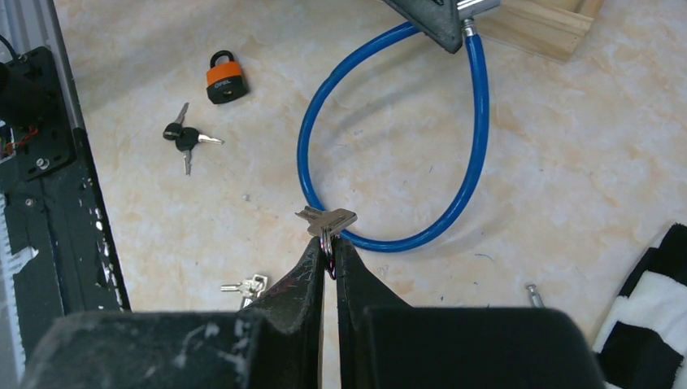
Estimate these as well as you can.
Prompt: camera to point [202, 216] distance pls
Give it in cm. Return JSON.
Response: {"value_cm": 39.9}

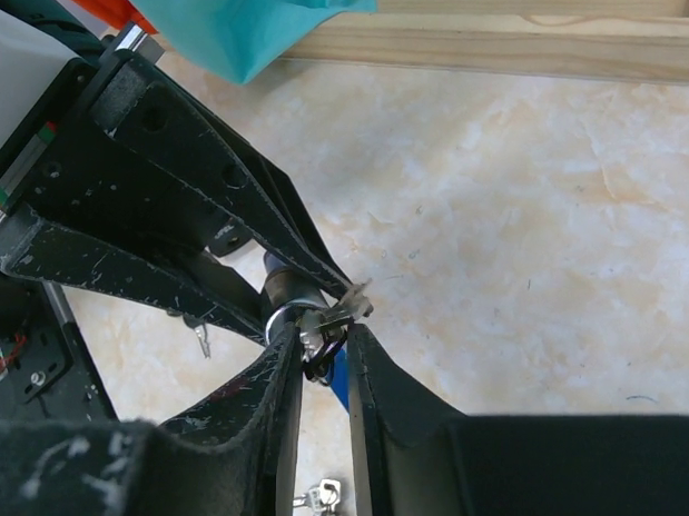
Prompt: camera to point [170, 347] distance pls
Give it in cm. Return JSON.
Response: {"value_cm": 45.0}

